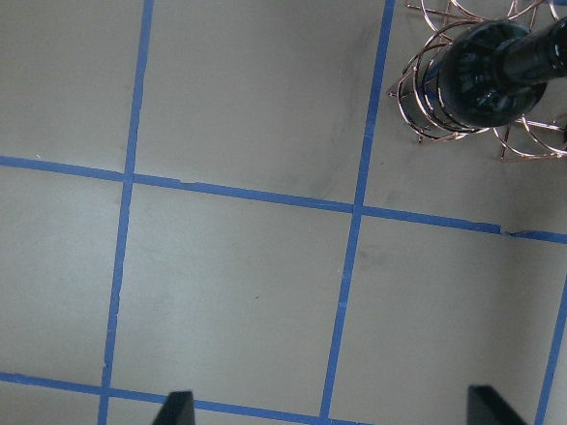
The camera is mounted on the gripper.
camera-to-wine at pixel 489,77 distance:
28.8 centimetres
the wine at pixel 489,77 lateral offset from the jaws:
Right 11.3 centimetres
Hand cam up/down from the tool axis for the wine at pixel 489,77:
Up
